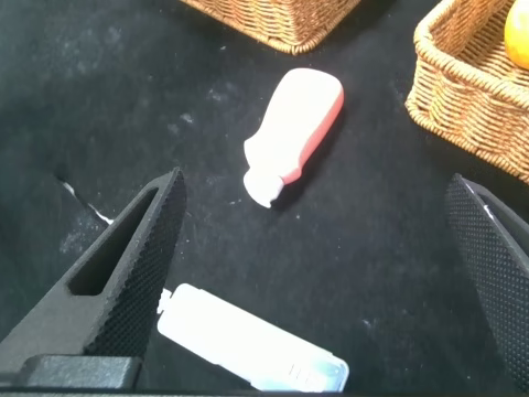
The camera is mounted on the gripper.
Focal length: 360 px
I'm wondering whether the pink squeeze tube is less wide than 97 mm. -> Yes
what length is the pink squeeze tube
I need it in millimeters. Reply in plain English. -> around 114 mm
